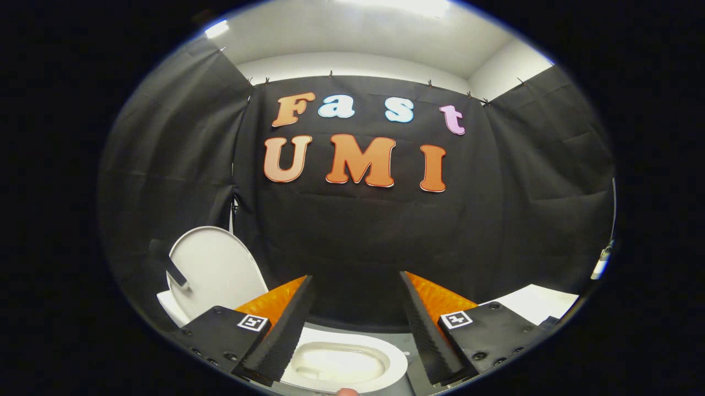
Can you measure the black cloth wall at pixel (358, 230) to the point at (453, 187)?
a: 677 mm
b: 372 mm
a
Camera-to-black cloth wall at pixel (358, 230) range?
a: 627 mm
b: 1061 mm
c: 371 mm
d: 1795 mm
b
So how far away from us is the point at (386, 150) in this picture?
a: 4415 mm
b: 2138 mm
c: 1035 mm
c
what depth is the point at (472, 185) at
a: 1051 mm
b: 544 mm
a
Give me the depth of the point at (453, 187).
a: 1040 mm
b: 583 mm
a
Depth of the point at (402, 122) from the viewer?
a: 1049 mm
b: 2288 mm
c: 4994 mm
a
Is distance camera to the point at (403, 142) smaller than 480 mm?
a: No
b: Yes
a
